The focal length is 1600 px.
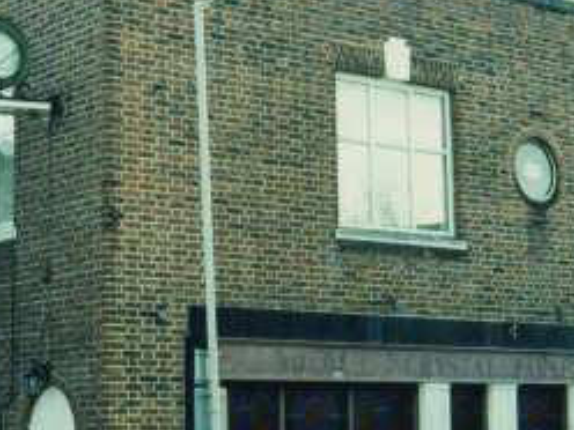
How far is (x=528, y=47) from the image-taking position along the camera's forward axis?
66.8 ft

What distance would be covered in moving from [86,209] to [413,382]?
4.55 m

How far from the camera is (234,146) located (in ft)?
56.6

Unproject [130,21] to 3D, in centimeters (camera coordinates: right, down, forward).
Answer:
(-162, -201, 1655)

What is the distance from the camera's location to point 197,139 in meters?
16.9

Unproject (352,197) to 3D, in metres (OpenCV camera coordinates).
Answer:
(0.76, -0.20, 18.45)

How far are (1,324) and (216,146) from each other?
319 cm

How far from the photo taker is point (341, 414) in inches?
706

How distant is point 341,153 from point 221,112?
6.05ft

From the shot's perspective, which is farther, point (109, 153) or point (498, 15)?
point (498, 15)

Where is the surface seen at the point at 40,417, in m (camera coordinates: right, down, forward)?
(-2.64, 2.17, 17.05)

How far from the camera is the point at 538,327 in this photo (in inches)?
782

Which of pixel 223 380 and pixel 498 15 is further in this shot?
pixel 498 15

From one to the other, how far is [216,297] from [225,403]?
1.14 metres

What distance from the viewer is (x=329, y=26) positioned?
60.0 feet

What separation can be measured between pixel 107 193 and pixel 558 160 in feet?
22.4

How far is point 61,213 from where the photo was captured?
16867mm

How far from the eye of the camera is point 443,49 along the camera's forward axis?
1939 cm

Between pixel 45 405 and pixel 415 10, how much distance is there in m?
6.47

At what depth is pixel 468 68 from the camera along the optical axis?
19652mm
